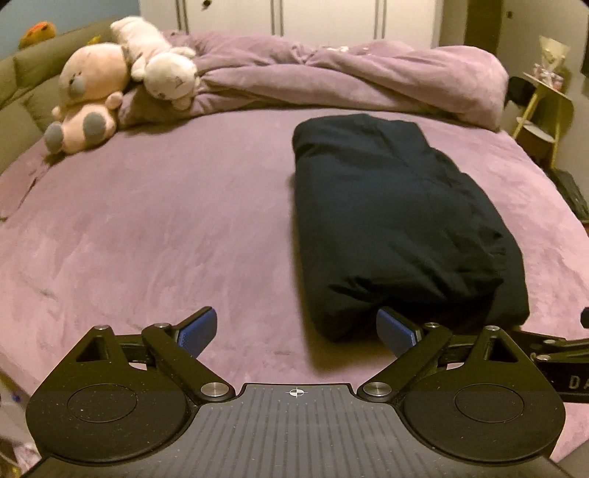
lens-to-white plush at 165,70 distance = 59.3 centimeters
the point at 323,315 camera depth = 22.9 centimeters
Euclidean the point at 207,147–the point at 452,93 = 69.6 centimeters
range the pink teddy at 88,92 to the point at 303,105 = 76.1 centimeters
garment pixel = 386,206
